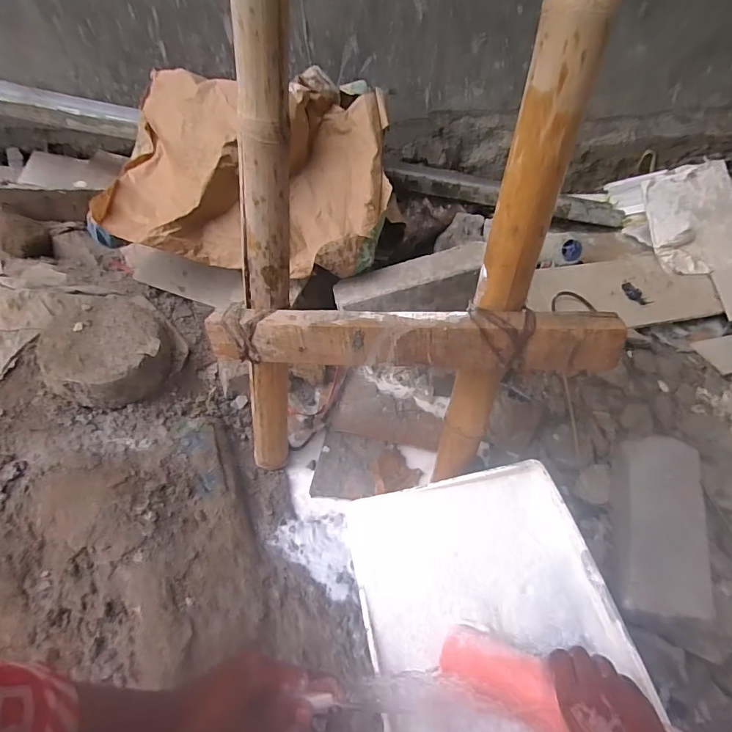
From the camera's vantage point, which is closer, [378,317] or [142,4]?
[378,317]

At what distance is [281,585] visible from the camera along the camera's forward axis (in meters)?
0.63

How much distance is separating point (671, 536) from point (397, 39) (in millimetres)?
977

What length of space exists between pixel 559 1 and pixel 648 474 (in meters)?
0.56

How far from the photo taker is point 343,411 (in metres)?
0.81

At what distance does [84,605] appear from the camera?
594 millimetres

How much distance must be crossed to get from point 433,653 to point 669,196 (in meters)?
1.01

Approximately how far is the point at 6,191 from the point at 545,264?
1.13 meters

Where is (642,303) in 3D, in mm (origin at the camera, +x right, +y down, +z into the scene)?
(534, -121, 875)

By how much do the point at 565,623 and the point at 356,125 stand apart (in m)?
0.86

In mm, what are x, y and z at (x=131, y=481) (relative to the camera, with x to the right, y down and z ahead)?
(-354, 175, 687)

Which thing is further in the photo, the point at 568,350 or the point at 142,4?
the point at 142,4

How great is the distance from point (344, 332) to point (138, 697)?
360mm

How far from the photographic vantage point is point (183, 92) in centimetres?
81.6

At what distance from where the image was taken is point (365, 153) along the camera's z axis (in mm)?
843

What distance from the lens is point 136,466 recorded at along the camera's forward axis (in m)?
0.71

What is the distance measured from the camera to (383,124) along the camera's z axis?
2.849ft

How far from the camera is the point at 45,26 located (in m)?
0.93

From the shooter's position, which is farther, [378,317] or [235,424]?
[235,424]

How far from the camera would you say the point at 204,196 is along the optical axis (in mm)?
764

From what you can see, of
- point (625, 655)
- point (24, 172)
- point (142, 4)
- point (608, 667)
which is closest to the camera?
point (608, 667)

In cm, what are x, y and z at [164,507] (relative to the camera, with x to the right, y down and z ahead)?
(-29.4, 20.6, 66.4)

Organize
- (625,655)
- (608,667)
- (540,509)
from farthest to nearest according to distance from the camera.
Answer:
1. (540,509)
2. (625,655)
3. (608,667)
